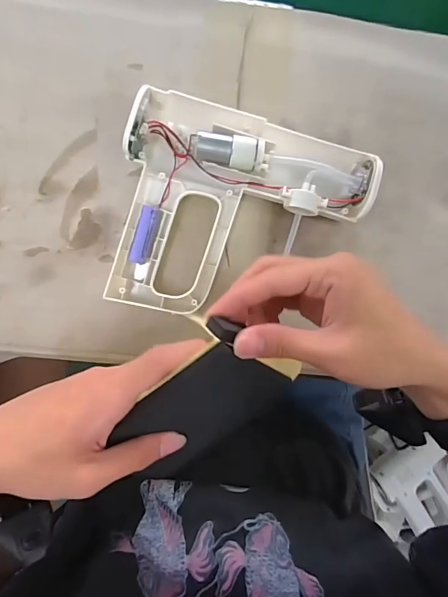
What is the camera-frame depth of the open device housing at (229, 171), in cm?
34.0
